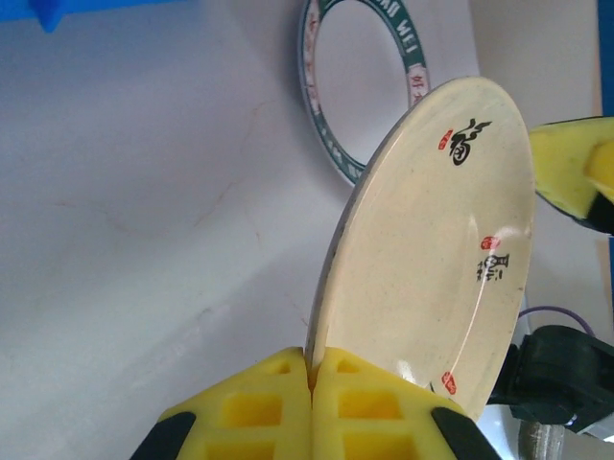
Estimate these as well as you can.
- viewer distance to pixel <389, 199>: 5 inches.
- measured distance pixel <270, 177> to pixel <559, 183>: 6 inches.
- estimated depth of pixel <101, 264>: 7 inches.
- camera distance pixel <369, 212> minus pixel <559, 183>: -3 inches.
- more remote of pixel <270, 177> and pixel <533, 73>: Pixel <533, 73>.
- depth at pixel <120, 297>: 7 inches.
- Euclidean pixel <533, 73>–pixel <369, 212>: 22 inches.
